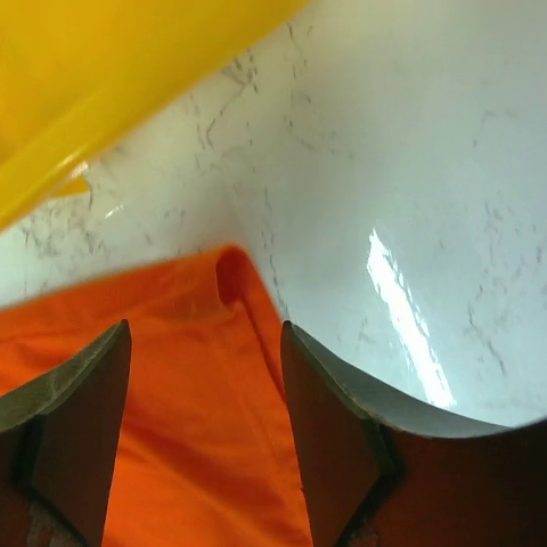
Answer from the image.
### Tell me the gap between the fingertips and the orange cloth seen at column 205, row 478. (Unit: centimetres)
8

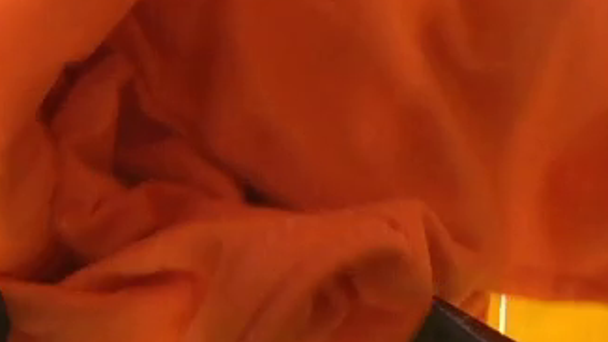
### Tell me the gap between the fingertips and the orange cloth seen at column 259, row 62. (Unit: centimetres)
5

